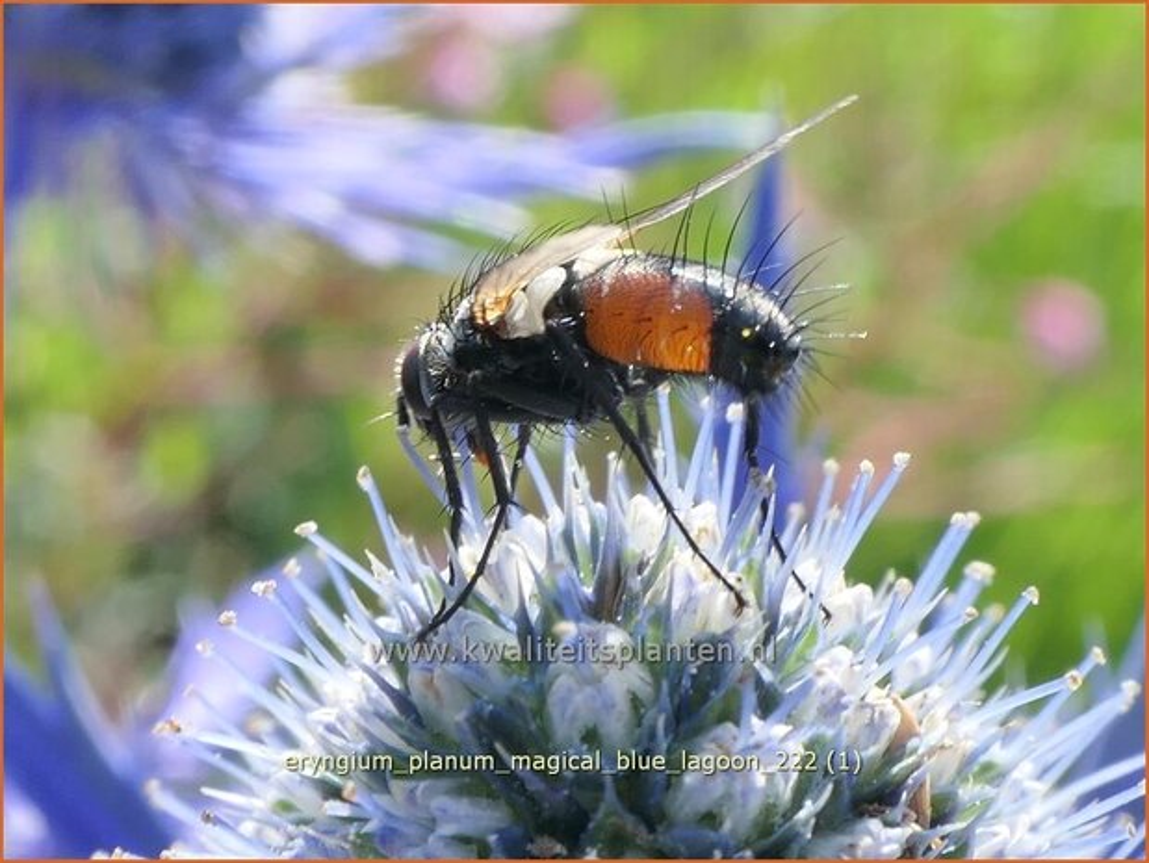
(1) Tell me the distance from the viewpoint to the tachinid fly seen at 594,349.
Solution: 47 mm.
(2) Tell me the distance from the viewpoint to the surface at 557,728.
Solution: 42 mm.
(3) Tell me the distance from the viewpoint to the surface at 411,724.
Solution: 44 mm.
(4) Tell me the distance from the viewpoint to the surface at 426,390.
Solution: 48 mm.
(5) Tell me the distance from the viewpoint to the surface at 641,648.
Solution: 43 mm.
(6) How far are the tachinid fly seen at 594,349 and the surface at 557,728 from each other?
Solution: Around 9 mm, point to point.
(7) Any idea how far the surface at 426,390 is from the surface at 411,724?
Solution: About 8 mm.
